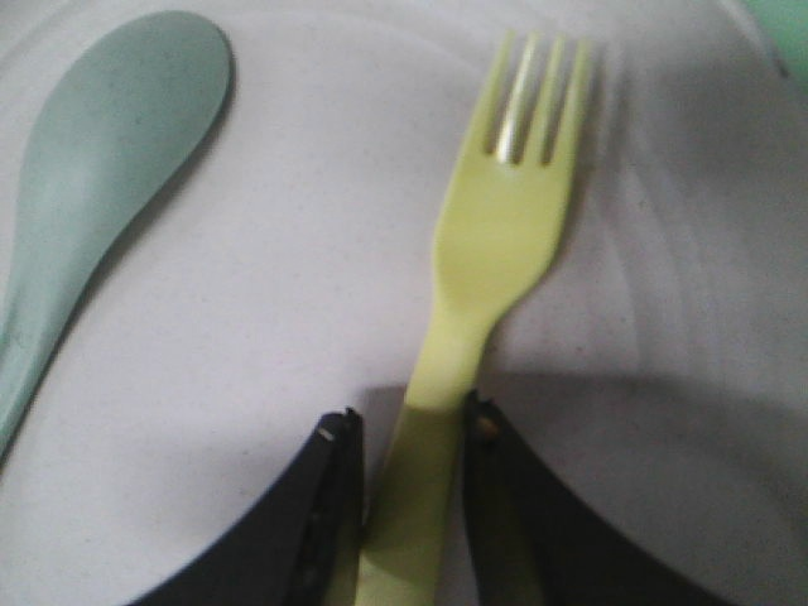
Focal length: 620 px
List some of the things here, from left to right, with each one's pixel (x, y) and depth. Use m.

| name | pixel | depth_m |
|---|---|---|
| green plastic object | [133, 109] | 0.130 |
| white plate | [659, 366] | 0.121 |

